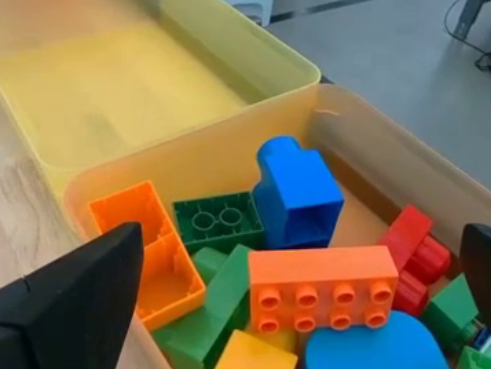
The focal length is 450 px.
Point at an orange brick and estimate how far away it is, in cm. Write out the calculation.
Pixel: (321, 287)
Edge pixels: (250, 293), (395, 286)
Apparent size = √((395 − 250)² + (293 − 286)²) = 145 px
Real size ≈ 6.2 cm
Depth = focal length × real size ÷ apparent size = 450 × 6.2 ÷ 145 = 19.2 cm
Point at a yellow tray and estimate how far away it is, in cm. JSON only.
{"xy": [125, 59], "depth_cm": 40.5}
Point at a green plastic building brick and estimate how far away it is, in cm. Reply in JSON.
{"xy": [449, 315], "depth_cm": 22.3}
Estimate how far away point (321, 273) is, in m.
0.191
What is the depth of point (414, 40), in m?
2.406
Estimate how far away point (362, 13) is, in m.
2.590
